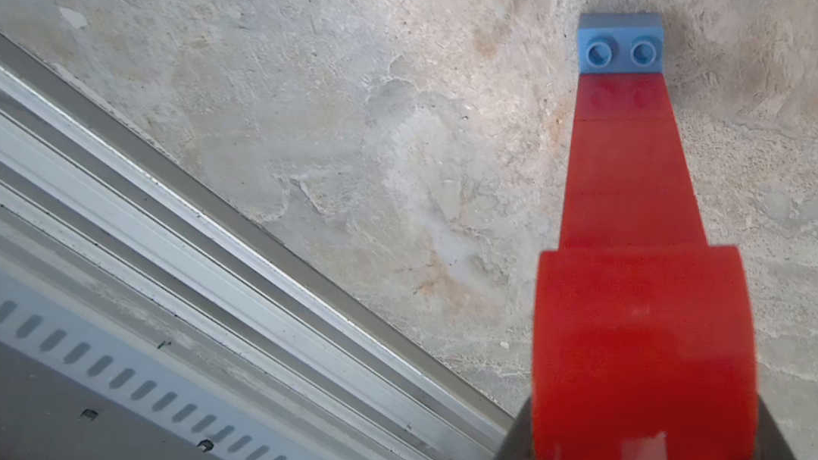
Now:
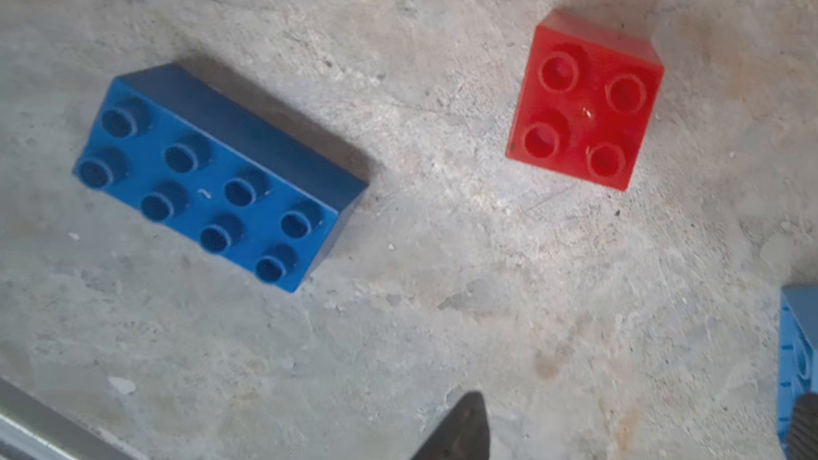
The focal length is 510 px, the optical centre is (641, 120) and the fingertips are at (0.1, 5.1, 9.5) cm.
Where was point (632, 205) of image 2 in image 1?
out of view
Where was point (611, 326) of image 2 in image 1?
[546, 7]
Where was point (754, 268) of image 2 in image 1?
out of view
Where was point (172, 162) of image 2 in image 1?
out of view
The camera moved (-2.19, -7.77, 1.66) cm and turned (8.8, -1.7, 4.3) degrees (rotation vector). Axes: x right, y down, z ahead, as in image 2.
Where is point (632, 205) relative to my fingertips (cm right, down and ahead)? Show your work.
Same point in image 1: out of view, so can't triangulate
Depth ≈ 17.4 cm
Right of the camera ≈ -0.3 cm
Down from the camera ≈ 2.7 cm
From the fingertips = (right, down, depth) - fingertips = (-0.3, 2.7, 17.4) - (0.1, 5.1, 9.5) = (-0.4, -2.4, 7.9) cm
Would closing now pinch that exact spot? no
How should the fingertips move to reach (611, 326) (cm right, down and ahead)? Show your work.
Same point in image 1: (546, 7)
Lens distortion: small, but non-square pixels can throw off triangulation
Depth ≈ 18.6 cm
Right of the camera ≈ -1.1 cm
Down from the camera ≈ 7.0 cm
From the fingertips = (right, down, depth) - fingertips = (-1.1, 7.0, 18.6) - (0.1, 5.1, 9.5) = (-1.2, 1.9, 9.1) cm
Would closing now pinch that exact spot? no
